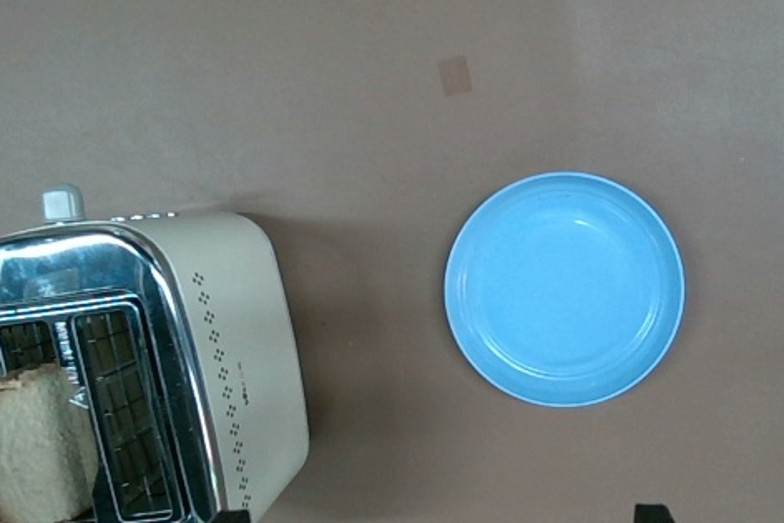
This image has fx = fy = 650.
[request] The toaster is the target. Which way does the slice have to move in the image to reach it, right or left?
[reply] Right
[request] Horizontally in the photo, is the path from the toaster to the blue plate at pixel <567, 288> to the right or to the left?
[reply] Right
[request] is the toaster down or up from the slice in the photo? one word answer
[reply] Up
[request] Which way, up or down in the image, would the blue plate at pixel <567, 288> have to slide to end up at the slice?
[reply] Down
